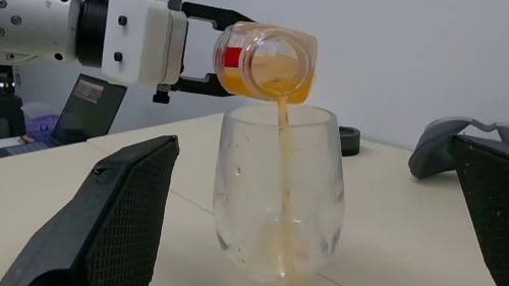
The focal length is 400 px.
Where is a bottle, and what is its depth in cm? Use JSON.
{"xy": [265, 61], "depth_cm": 21.7}
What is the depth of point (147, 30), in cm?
20.3
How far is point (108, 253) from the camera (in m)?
0.06
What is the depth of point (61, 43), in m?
0.24
